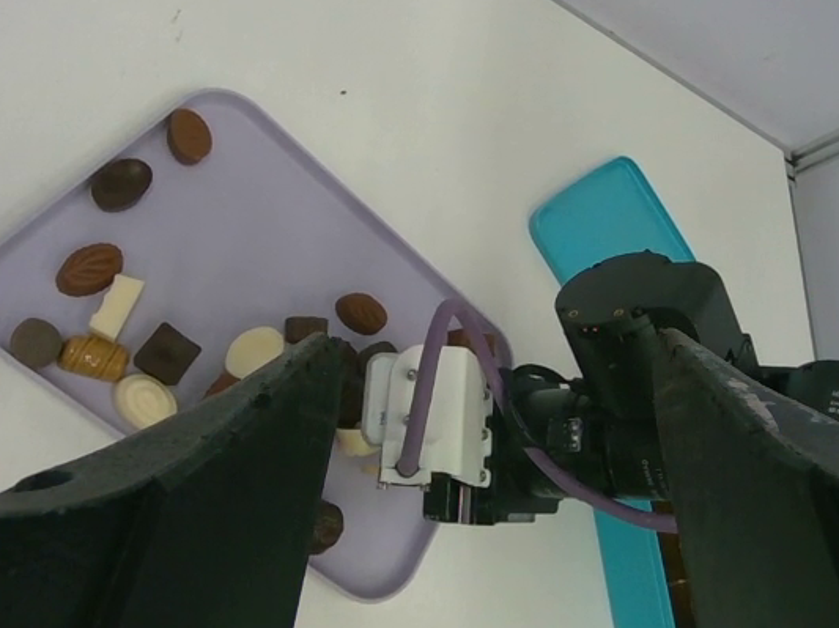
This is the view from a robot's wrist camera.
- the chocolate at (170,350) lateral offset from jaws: left 183 millimetres
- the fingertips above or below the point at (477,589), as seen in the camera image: above
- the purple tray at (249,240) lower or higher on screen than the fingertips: higher
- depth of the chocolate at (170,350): 378 millimetres
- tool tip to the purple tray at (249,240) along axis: 214 millimetres
